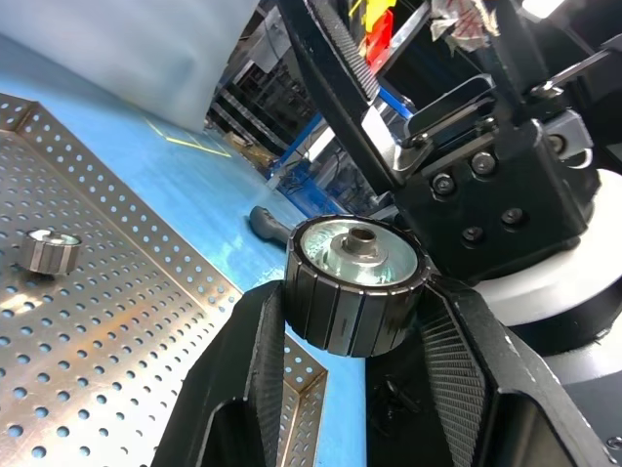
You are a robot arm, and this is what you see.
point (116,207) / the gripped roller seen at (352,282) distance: 32 centimetres.
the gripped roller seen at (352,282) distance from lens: 8 centimetres.
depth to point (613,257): 10 centimetres.
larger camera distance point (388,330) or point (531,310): Point (531,310).
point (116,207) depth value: 35 centimetres.
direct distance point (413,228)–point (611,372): 7 centimetres.
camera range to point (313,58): 10 centimetres.
